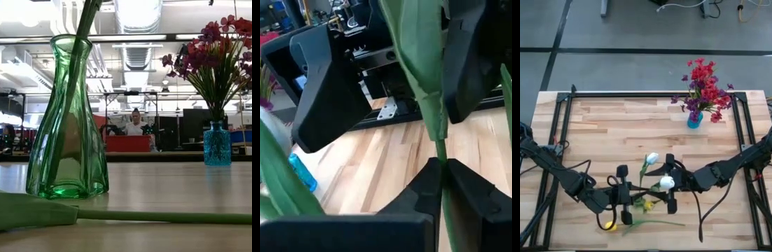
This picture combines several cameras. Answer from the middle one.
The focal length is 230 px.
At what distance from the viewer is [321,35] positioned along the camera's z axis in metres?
0.133

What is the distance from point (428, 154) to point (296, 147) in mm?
420

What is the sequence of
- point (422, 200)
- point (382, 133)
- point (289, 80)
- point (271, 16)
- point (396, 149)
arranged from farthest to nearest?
1. point (271, 16)
2. point (382, 133)
3. point (396, 149)
4. point (289, 80)
5. point (422, 200)

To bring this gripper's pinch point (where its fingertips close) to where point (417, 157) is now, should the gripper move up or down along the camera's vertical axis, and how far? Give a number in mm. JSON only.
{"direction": "down", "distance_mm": 48}

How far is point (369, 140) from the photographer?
0.616 meters

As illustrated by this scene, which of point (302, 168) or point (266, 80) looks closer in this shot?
point (266, 80)

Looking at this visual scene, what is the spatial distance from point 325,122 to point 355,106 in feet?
0.129

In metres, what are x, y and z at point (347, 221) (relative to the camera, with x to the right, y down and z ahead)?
(-0.006, 0.015, 0.036)

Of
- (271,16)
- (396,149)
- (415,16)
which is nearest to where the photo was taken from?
(415,16)

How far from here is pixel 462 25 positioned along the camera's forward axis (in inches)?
3.48

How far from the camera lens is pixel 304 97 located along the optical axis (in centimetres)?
10.8

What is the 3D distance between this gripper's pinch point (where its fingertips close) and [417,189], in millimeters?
40

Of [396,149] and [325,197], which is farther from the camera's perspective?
[396,149]

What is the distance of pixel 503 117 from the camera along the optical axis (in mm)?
496

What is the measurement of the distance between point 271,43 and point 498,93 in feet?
1.783

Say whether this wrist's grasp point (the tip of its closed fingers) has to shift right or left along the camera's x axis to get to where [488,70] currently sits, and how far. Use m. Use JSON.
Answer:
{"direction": "right", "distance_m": 0.023}

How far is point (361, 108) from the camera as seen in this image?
5.85 inches

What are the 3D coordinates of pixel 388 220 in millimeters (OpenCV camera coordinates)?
(0, 15, 35)

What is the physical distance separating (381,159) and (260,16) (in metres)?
4.271

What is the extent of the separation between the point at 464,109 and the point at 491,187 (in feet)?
0.089

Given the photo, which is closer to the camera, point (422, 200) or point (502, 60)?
point (422, 200)

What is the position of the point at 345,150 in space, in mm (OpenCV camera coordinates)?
(-101, 63, 613)

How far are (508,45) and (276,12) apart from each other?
461.6 centimetres

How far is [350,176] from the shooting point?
1.698 ft

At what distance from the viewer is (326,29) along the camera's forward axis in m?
0.132

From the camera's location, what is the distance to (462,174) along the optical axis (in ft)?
0.266

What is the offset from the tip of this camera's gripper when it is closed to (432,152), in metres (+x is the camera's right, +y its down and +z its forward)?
(0.073, 0.039, 0.378)
